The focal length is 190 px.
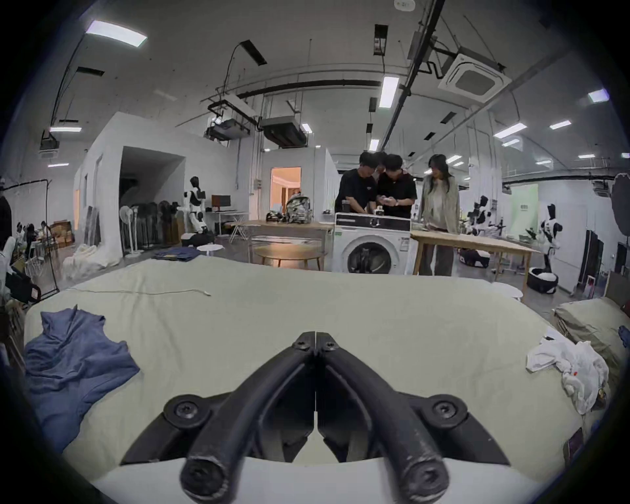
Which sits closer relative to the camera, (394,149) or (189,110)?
(189,110)

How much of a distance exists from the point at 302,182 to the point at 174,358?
6.488 metres

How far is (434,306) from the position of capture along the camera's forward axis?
54.8cm

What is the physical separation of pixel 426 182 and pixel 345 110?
6.759m

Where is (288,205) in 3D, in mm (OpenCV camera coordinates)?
(-244, -427, 1682)

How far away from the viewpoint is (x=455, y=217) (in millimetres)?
1617

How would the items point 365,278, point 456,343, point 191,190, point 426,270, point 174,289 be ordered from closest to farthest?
point 456,343 → point 174,289 → point 365,278 → point 426,270 → point 191,190

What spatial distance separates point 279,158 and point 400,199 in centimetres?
559.2

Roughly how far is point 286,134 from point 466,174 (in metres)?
6.980

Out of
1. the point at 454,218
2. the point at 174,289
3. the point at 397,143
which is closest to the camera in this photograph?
the point at 174,289

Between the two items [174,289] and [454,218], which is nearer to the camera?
[174,289]

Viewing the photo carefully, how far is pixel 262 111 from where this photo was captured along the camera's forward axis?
5128 millimetres

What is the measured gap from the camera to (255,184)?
6.016 meters

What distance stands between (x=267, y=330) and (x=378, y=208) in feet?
5.557

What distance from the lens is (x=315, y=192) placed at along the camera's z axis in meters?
6.175

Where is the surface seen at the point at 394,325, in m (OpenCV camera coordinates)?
(0.222, 0.205, 0.464)

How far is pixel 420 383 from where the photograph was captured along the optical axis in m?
0.261

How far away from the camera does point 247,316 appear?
0.481 meters

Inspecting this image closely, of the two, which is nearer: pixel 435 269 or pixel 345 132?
pixel 435 269

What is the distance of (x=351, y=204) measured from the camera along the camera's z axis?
6.091ft

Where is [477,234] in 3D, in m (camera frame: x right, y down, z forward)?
(3.547, -0.390, 3.044)

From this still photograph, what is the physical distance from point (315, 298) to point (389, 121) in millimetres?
9096

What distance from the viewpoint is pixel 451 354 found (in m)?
0.320
